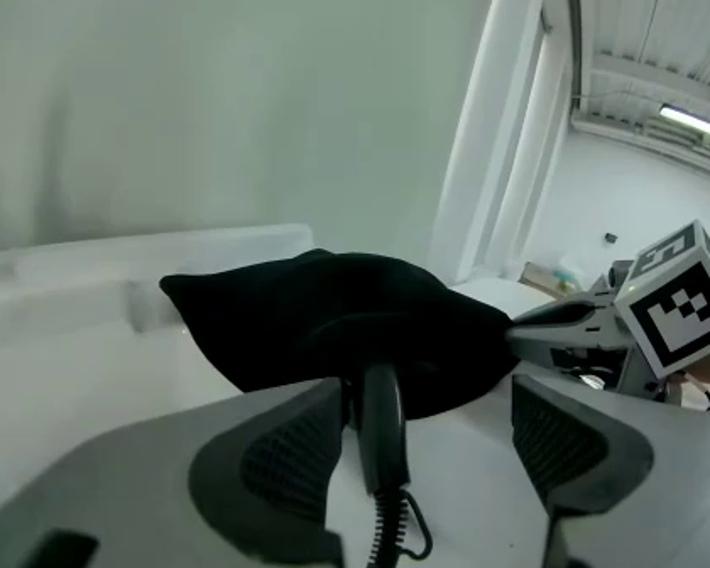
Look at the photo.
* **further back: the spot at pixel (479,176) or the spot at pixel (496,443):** spot at pixel (479,176)
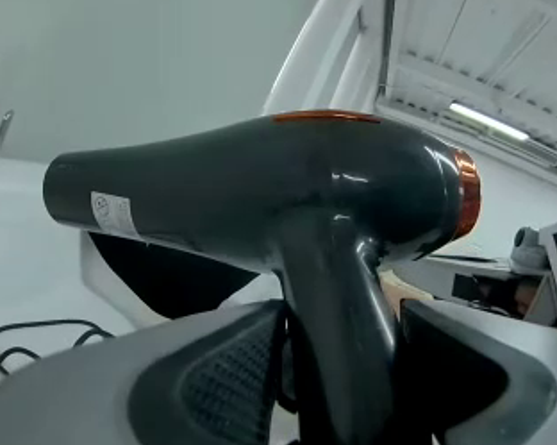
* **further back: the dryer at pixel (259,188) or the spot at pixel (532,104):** spot at pixel (532,104)
